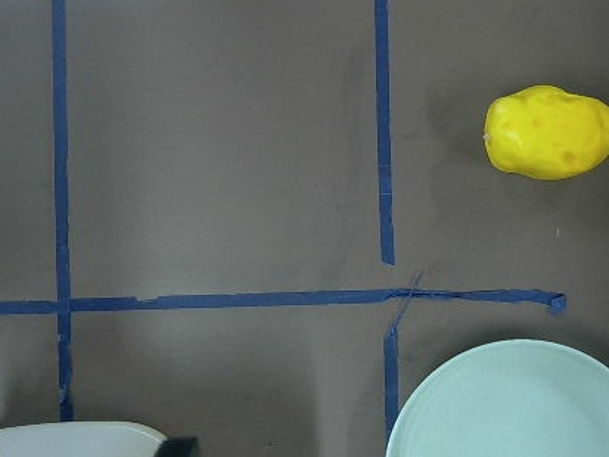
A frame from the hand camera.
In camera coordinates, pixel [44, 37] has a depth of 52.8 cm.
The depth of pixel [202, 326] is 52.6 cm.
Pixel [515, 335] lies at roughly 51.1 cm from the camera.
The estimated depth of pixel [183, 261] from the camera is 52.6 cm.
